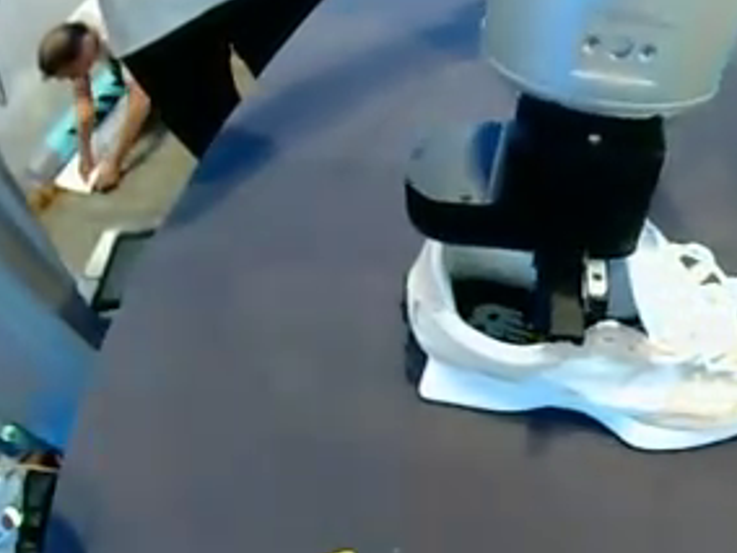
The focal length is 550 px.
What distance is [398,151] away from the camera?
529 mm

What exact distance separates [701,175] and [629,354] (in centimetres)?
28.2

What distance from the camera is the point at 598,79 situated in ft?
0.54

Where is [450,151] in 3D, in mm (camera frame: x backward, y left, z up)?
(-261, -37, 61)

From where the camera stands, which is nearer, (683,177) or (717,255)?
(717,255)

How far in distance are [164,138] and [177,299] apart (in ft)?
5.66

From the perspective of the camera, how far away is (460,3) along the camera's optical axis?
2.283 feet

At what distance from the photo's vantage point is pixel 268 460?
379 millimetres

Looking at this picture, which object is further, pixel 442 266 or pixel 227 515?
pixel 227 515

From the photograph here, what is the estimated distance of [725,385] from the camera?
277 mm

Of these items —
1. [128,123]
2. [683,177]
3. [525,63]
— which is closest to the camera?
[525,63]

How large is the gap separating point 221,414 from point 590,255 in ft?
0.98

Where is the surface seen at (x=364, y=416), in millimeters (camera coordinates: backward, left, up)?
(-382, 5, -98)

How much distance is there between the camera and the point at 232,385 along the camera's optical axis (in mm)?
421

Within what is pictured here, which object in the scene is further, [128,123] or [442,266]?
[128,123]

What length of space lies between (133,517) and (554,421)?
0.34m

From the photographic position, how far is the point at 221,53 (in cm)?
101.2

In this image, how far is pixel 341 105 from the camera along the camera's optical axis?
593 millimetres

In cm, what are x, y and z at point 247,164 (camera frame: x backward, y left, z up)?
(-56.5, 13.3, 11.8)

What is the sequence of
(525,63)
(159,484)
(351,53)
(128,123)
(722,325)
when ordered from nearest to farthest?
(525,63) → (722,325) → (159,484) → (351,53) → (128,123)

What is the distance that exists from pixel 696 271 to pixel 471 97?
13.80 inches

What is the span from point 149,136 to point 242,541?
2006 mm

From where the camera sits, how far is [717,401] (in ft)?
0.92
